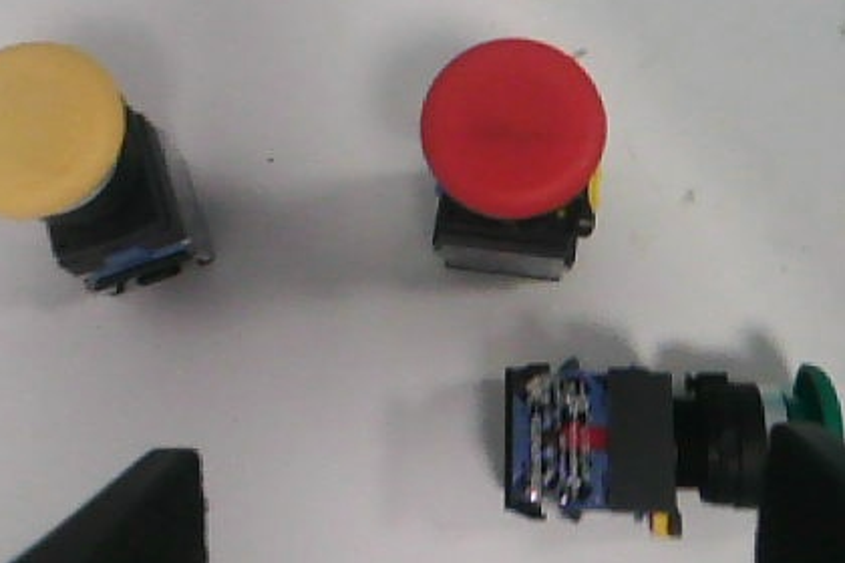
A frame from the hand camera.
| the red cap - width | 38 millimeters |
